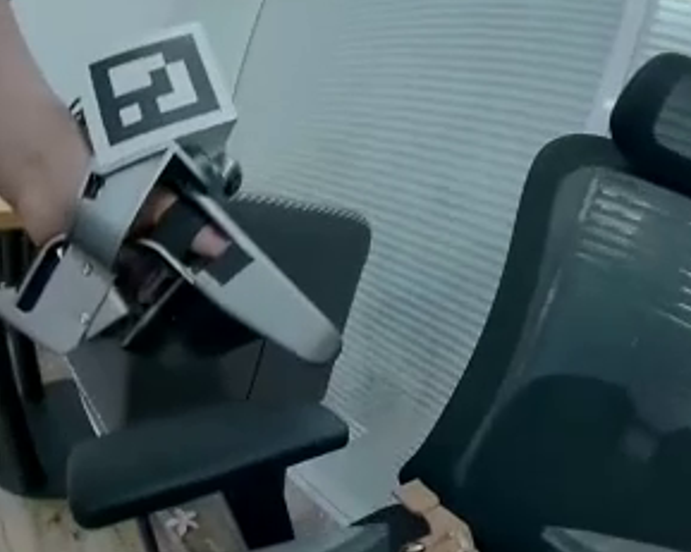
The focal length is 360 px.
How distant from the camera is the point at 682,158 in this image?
0.941ft

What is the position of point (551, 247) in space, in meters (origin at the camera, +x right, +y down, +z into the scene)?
(0.242, -0.042, 0.389)

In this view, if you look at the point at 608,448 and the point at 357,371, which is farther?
the point at 357,371

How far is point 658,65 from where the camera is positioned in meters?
0.289

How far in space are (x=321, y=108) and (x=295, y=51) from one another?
221mm

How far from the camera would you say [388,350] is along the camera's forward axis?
746 millimetres

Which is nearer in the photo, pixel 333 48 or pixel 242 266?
pixel 242 266

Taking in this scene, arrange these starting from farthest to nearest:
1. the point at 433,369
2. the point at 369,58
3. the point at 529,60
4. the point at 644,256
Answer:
the point at 369,58, the point at 433,369, the point at 529,60, the point at 644,256

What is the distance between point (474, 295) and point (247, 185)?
0.776 m

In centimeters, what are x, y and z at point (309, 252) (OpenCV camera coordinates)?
(-4.6, -3.1, 48.3)

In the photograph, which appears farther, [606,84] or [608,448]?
[606,84]

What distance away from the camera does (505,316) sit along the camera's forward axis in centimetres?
39.2

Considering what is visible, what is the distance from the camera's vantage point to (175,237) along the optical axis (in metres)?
0.175

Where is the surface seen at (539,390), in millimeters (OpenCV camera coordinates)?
(208, 123, 339)

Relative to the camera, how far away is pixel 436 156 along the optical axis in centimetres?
66.2

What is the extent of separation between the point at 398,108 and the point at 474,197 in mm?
263

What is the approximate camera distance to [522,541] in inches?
12.22

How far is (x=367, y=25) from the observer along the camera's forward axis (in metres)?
0.779

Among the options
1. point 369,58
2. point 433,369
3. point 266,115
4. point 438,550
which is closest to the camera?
point 438,550

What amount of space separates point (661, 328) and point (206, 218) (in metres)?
0.399

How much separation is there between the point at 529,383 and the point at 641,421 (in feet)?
0.426

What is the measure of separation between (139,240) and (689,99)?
0.510 meters

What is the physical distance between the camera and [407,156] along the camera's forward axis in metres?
0.709
